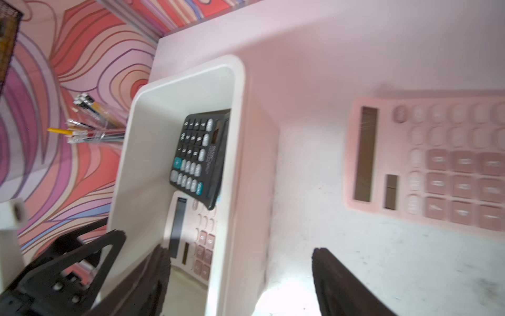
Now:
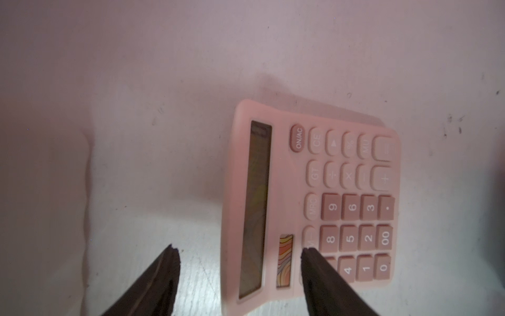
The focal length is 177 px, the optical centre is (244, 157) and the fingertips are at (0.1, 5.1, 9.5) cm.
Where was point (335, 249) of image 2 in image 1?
[445, 192]
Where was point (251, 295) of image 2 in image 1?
[362, 201]
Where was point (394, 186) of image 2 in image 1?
out of view
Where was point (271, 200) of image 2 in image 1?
[378, 152]
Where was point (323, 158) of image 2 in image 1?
[427, 125]
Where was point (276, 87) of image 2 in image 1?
[389, 88]
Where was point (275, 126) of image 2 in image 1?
[381, 108]
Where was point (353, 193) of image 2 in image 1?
[466, 151]
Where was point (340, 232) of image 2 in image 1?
[451, 180]
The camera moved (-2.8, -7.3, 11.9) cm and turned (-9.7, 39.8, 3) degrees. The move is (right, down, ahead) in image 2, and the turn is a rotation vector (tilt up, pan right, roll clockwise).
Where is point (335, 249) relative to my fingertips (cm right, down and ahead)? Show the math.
Match in image 1: (445, 192)
Lens distortion: small
Without the rotation = (445, 192) rotated by (9.7, -39.8, -3) degrees = (271, 150)
Disparity in y = 150 - 249 = -99 px
Pixels from centre = 150 - 157 = -7 px
Depth = (focal length · move down - pixels from centre · move ahead) / disparity = (177 · (-7.3) - (-7) · 11.9) / (-99) = (-1292.1 - (-83.3)) / (-99) = -1208.8 / (-99) = 12.2 cm
Right of the camera ≈ 6.3 cm
Down from the camera ≈ 5.9 cm
From the fingertips = (right, down, depth) - fingertips = (6.3, 5.9, 12.2) - (0.1, 5.1, 9.5) = (6.2, 0.8, 2.7) cm
Would the fingertips close on that exact spot? no
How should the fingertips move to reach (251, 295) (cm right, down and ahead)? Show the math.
Match in image 1: (362, 201)
Lens distortion: small
Without the rotation = (362, 201) rotated by (9.7, -39.8, -3) degrees = (225, 162)
Disparity in y = 162 - 295 = -133 px
Pixels from centre = 162 - 157 = 5 px
Depth = (focal length · move down - pixels from centre · move ahead) / disparity = (177 · (-7.3) - 5 · 11.9) / (-133) = (-1292.1 - 59.5) / (-133) = -1351.6 / (-133) = 10.2 cm
Right of the camera ≈ 0.4 cm
Down from the camera ≈ 7.4 cm
From the fingertips = (right, down, depth) - fingertips = (0.4, 7.4, 10.2) - (0.1, 5.1, 9.5) = (0.3, 2.3, 0.7) cm
Would the fingertips close on that exact spot? no
